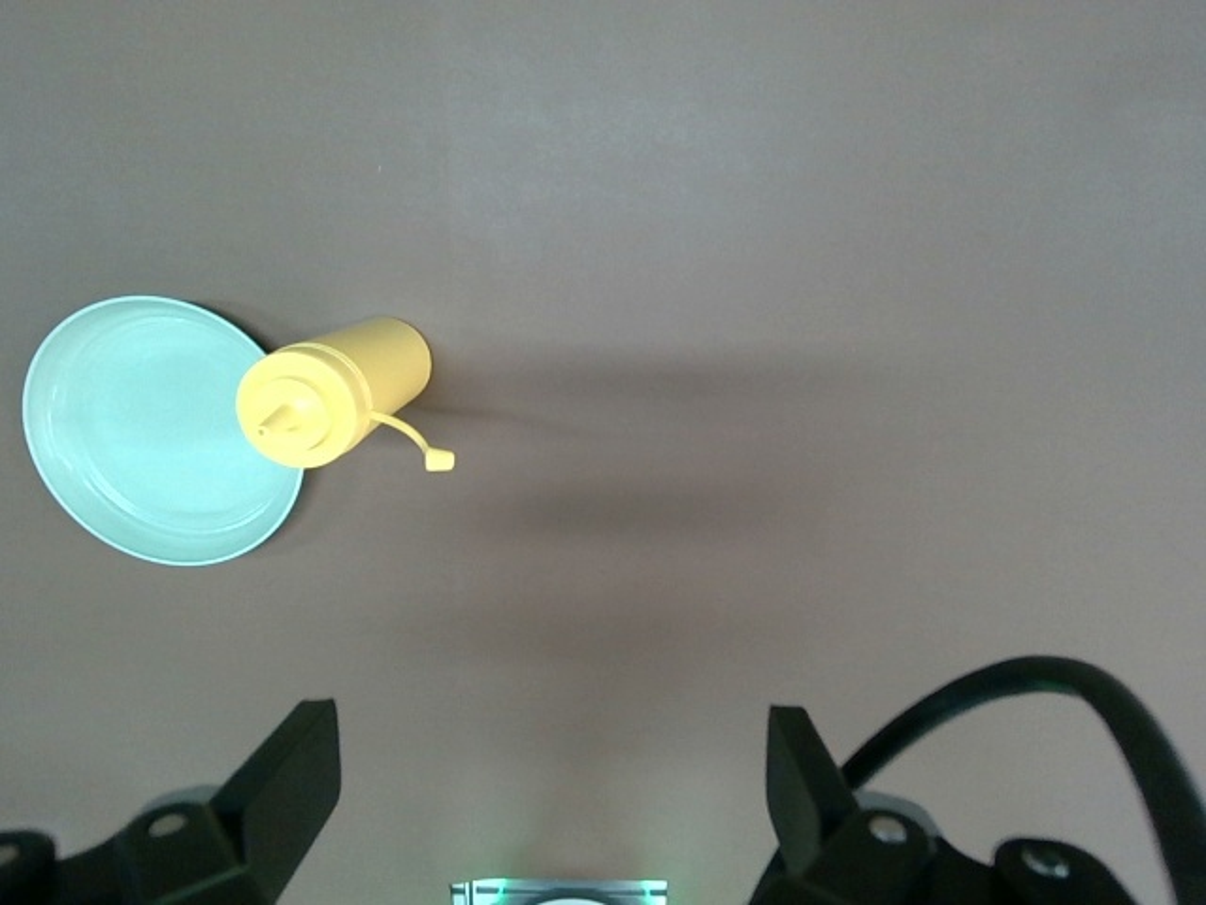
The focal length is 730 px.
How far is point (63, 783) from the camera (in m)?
0.630
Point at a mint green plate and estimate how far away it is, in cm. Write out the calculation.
Pixel: (140, 447)
Opposite edges: (114, 301), (198, 563)
Span in pixels = sqrt((198 - 114)**2 + (563 - 301)**2) = 275 px
Actual span ~ 19.6 cm
Depth = focal length * actual span / span in pixels = 730 * 19.6 / 275 = 52.0 cm
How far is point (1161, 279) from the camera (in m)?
0.508
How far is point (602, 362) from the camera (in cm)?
52.4
